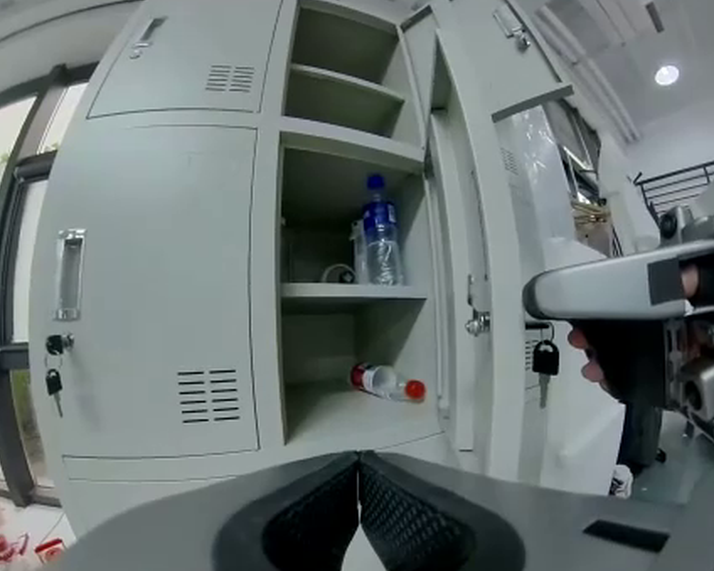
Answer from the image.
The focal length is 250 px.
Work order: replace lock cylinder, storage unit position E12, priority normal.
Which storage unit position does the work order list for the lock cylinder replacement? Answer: The work order lists storage unit position E12.
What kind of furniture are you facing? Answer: You are facing a pale grey metal locker cabinet with an open compartment.
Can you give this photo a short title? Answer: Open locker with bottles
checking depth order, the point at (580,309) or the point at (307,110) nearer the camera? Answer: point at (580,309)
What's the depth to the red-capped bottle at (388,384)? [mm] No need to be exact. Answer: 502
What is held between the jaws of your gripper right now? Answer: Nothing
